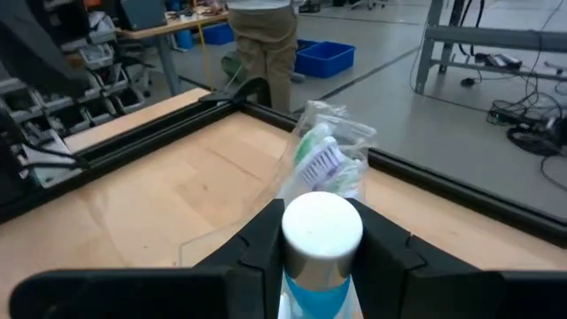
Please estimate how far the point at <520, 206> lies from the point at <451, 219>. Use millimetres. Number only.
67
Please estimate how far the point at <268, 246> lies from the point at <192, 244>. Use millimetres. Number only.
274
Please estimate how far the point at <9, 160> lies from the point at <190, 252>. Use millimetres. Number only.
268
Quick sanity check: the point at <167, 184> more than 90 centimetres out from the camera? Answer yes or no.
No
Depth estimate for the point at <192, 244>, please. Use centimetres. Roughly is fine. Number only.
31
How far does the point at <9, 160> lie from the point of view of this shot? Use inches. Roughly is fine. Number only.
14
